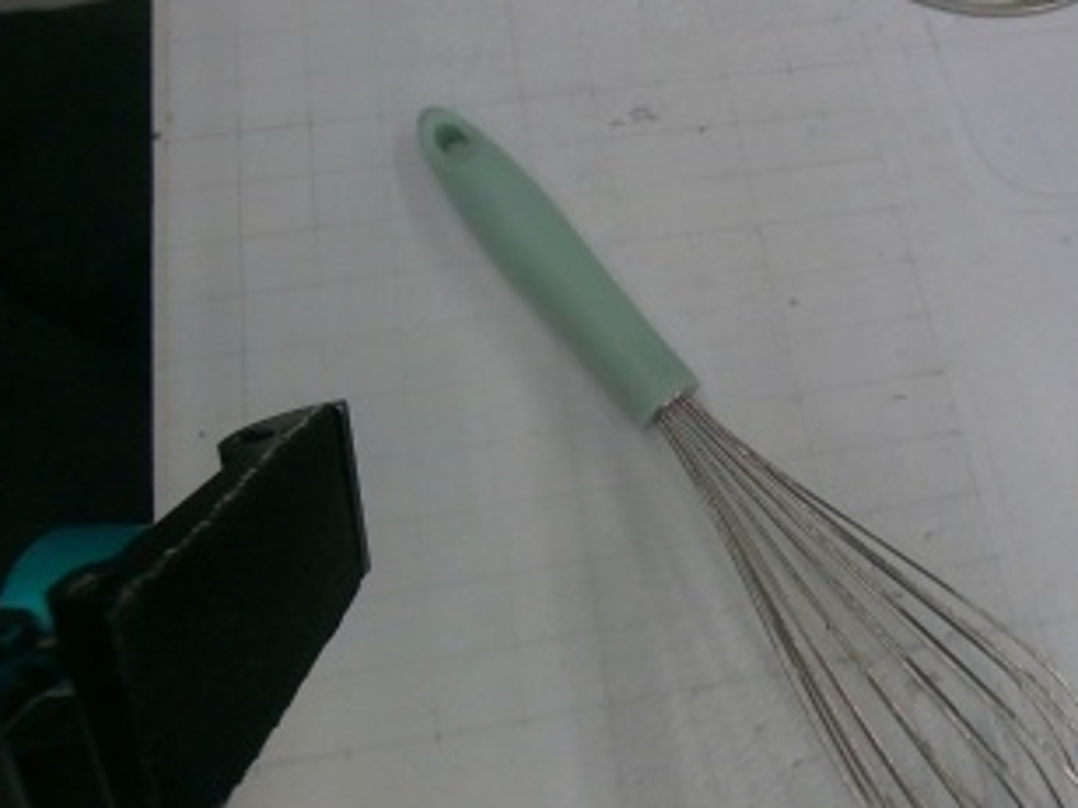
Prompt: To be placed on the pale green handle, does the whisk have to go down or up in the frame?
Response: Up

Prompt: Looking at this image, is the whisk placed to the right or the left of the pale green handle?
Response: Right

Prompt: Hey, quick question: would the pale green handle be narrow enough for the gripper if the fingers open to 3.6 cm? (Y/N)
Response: Y

